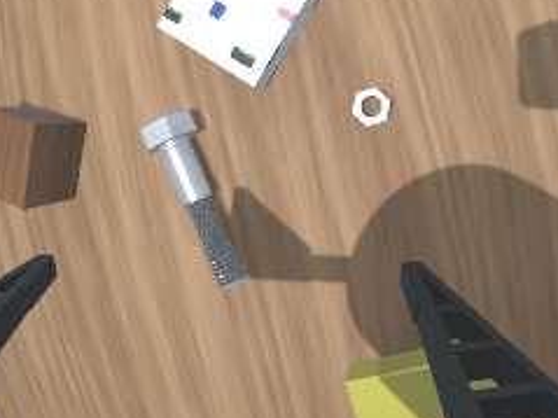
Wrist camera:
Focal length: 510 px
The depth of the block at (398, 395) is 27.9 cm.
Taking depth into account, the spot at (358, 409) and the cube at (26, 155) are 25.3 cm apart.
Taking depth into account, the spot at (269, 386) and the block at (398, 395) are 9.1 cm apart.
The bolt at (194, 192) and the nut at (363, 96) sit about 11.1 cm from each other.
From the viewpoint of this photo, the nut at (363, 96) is 27.2 cm away.
